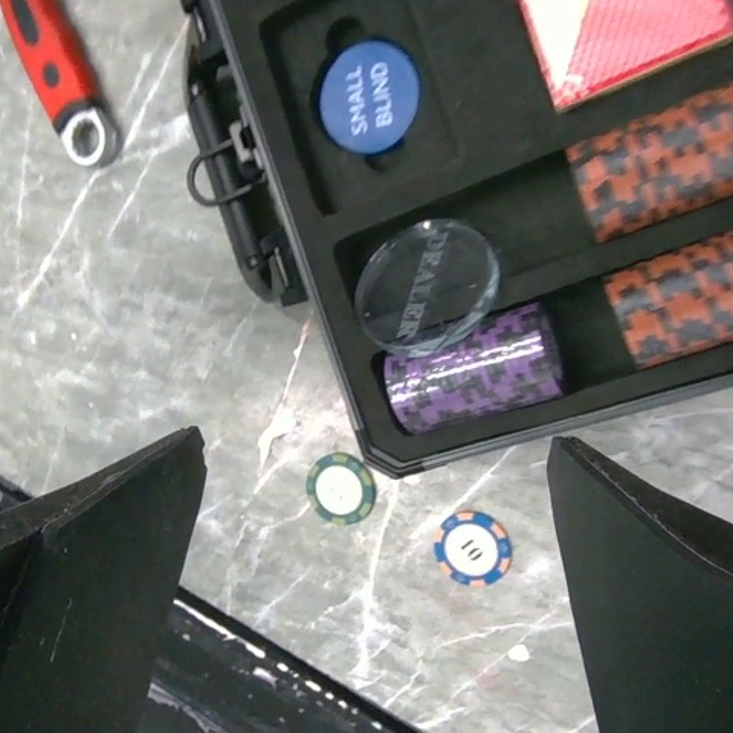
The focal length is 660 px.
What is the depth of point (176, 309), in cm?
38.8
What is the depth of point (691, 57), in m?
0.237
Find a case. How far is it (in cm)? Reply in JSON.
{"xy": [321, 202], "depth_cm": 29.6}
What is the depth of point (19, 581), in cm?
7.8
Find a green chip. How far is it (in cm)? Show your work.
Pixel: (339, 484)
Edge pixels: (323, 457), (360, 520)
Size in pixels = √((360 − 323)² + (520 − 457)²) = 73 px
Physical size ≈ 4.0 cm
Depth = focal length × physical size ÷ size in pixels = 660 × 4.0 ÷ 73 = 36.2 cm
